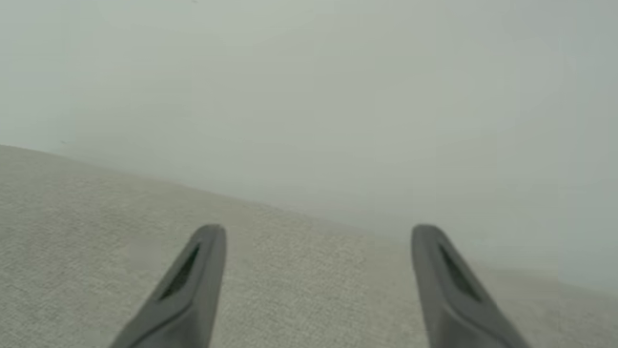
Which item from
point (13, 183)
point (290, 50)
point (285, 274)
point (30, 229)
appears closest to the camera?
point (285, 274)

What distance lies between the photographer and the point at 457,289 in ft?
0.272

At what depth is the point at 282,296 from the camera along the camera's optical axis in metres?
0.267

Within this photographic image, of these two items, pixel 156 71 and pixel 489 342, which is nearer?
pixel 489 342

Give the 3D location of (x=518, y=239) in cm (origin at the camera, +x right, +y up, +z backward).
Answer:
(22.4, -7.0, -48.9)

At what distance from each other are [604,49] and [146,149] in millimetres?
571

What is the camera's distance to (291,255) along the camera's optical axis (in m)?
0.315

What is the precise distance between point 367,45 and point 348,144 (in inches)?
4.35

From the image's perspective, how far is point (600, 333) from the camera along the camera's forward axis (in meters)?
0.255

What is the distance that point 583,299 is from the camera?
29.0 centimetres

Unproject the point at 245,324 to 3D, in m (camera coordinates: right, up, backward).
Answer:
(-0.034, -0.080, -0.240)

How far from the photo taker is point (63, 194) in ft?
1.300

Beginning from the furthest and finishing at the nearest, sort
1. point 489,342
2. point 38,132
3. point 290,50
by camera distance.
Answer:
point 38,132 > point 290,50 > point 489,342

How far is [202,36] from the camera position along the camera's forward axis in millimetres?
582

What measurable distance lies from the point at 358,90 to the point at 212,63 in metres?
0.194

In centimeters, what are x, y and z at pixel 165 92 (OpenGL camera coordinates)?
(-19.4, 10.9, -63.4)

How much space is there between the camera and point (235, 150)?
2.007ft

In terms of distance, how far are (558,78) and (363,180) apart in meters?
0.223

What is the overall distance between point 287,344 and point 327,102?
353 millimetres

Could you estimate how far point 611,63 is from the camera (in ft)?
1.345

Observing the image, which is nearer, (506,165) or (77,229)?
(77,229)

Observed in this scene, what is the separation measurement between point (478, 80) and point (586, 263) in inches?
8.63
